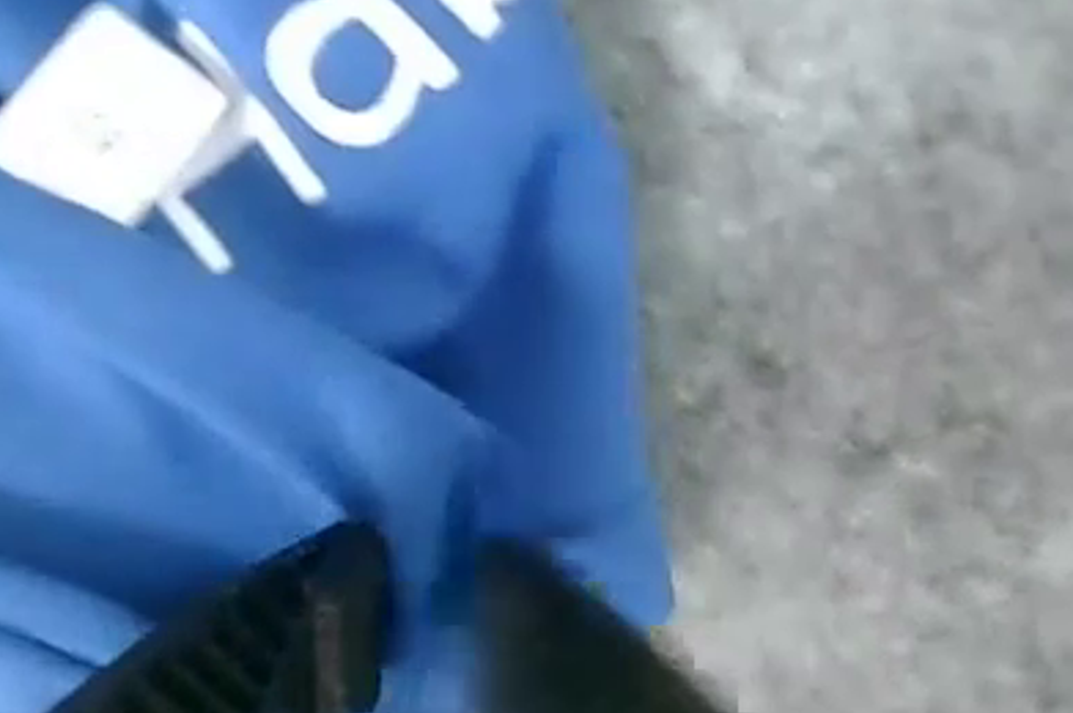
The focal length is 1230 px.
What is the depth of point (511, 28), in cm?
12.0
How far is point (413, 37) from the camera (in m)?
0.120
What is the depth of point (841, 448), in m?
0.147
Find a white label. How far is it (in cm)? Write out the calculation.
Position in the image: (111, 122)
Edges: (54, 193), (166, 47)
Size in pixels = sqrt((166 - 54)**2 + (193 - 47)**2) = 184 px
True size ~ 1.8 cm
Distance = focal length * true size / size in pixels = 1230 * 1.8 / 184 = 12.0 cm
